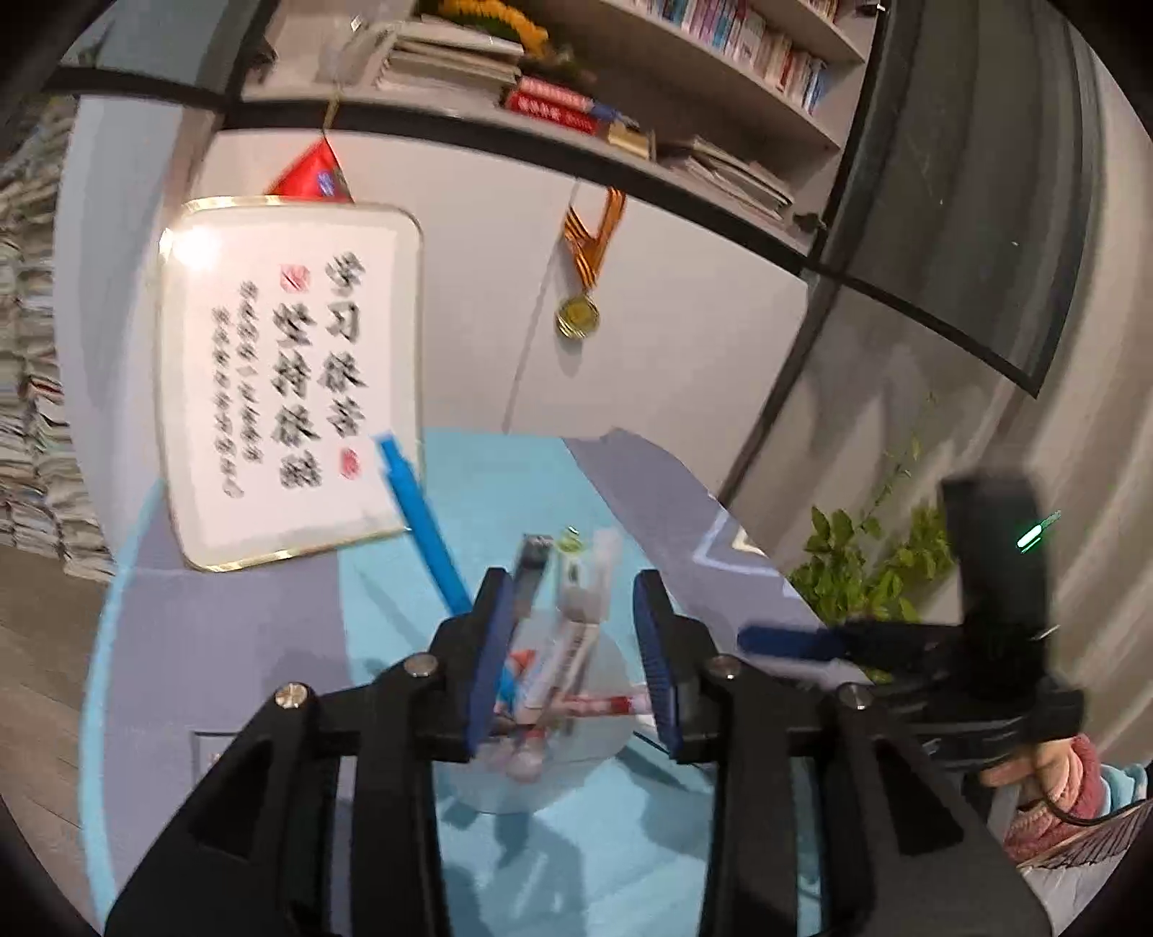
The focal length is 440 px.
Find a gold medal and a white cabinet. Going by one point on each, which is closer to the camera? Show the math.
Gold medal: pixel (576, 314), depth ≈ 61.8 cm
White cabinet: pixel (684, 325), depth ≈ 70.9 cm
Compare the depths: 61.8 < 70.9
Closer: gold medal
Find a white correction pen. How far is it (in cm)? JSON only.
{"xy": [576, 635], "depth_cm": 15.7}
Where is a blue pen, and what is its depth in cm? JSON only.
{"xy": [418, 505], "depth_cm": 13.2}
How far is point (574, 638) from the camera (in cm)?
15.7
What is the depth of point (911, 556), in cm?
57.1
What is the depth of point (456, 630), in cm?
9.3
